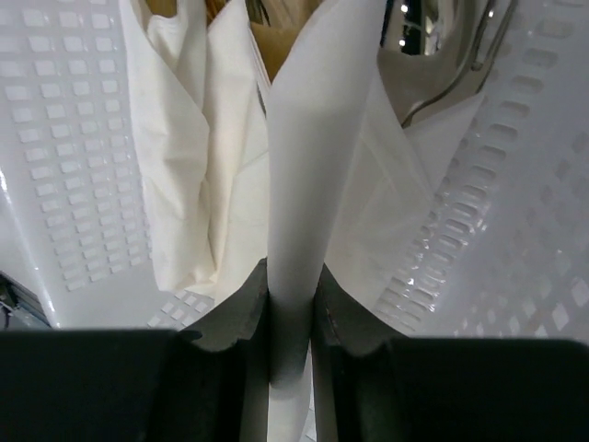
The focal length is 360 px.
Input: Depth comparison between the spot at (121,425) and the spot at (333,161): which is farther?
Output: spot at (333,161)
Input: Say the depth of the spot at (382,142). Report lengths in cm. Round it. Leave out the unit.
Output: 16
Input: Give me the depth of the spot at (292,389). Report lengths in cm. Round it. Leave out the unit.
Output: 12
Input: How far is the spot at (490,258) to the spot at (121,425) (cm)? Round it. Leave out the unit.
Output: 17
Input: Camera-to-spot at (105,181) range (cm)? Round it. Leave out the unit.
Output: 20
